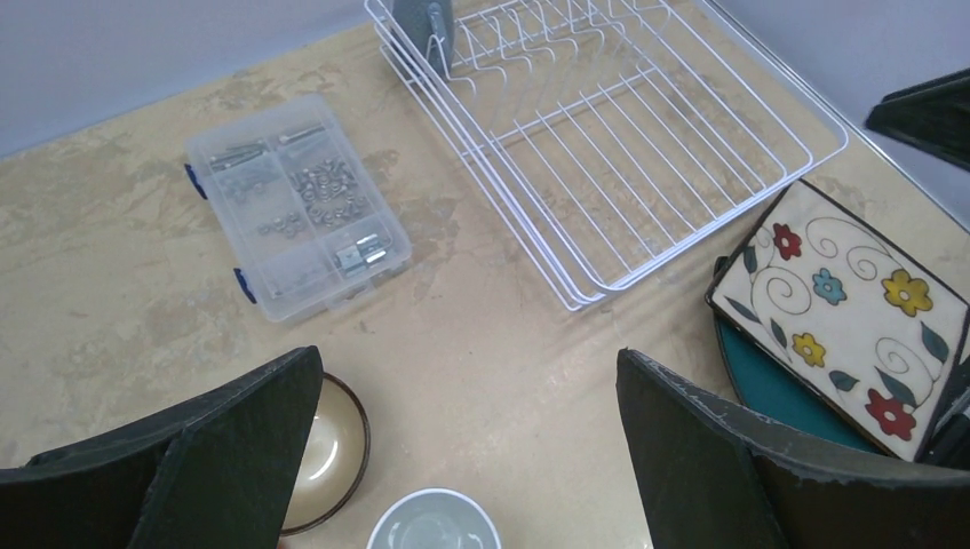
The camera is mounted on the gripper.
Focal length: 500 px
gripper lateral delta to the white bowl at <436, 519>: 3 centimetres to the left
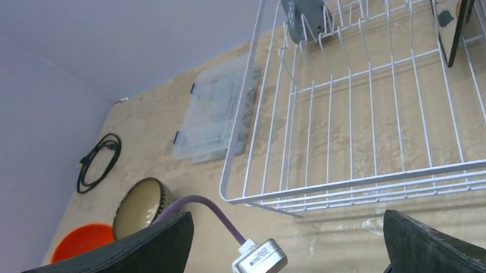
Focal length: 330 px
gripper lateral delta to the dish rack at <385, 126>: 13 centimetres to the right
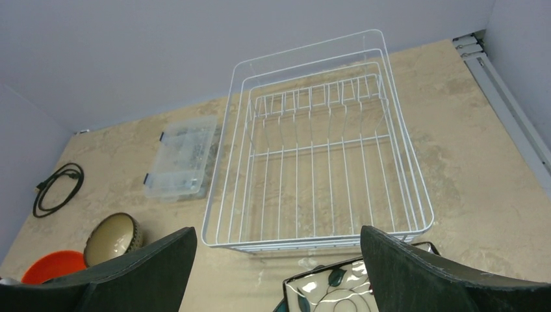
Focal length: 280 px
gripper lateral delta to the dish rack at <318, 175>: 8 centimetres to the right
